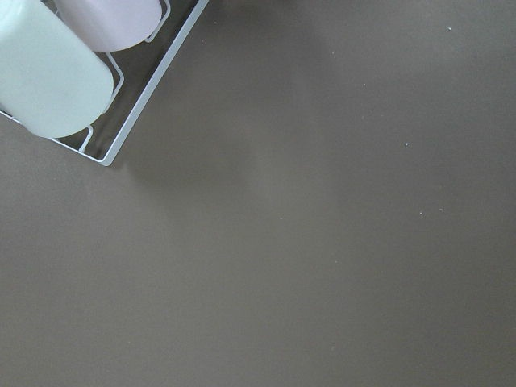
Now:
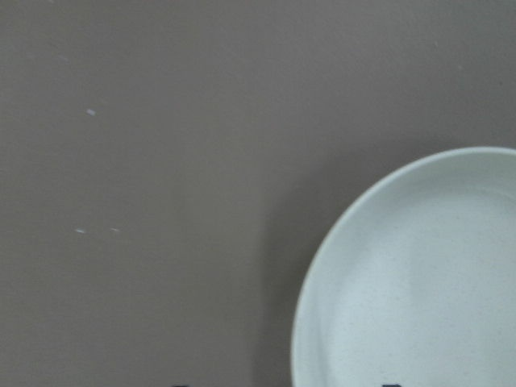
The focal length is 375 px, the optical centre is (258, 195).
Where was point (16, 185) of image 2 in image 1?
[376, 191]
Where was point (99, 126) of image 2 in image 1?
[414, 150]
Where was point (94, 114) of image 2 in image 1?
[410, 143]
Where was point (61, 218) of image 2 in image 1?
[407, 206]
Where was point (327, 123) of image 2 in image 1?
out of view
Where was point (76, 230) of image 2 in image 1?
[417, 212]
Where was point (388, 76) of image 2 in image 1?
out of view
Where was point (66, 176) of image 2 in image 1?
[403, 182]
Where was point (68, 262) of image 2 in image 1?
[418, 231]
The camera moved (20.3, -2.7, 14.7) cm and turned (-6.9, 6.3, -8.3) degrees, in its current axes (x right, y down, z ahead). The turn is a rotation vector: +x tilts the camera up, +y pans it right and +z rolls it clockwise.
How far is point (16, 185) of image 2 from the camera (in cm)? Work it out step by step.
In image 1: (376, 191)
Lens distortion: small
Without the rotation = (376, 191) rotated by (6.9, -6.3, 8.3) degrees = (335, 160)
Disparity in x = 335 - 16 = 319 px
Pixels from centre = 335 - 258 = 77 px
Depth = (focal length × move right - pixels from centre × move ahead) / disparity = (375 × 20.3 - 77 × 14.7) / 319 = (7612.5 - 1131.9) / 319 = 6480.6 / 319 = 20.3 cm
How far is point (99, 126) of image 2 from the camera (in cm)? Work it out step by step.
In image 1: (414, 150)
Lens distortion: small
Without the rotation = (414, 150) rotated by (6.9, -6.3, 8.3) degrees = (378, 126)
Disparity in x = 378 - 99 = 279 px
Pixels from centre = 378 - 258 = 120 px
Depth = (focal length × move right - pixels from centre × move ahead) / disparity = (375 × 20.3 - 120 × 14.7) / 279 = (7612.5 - 1764) / 279 = 5848.5 / 279 = 21.0 cm
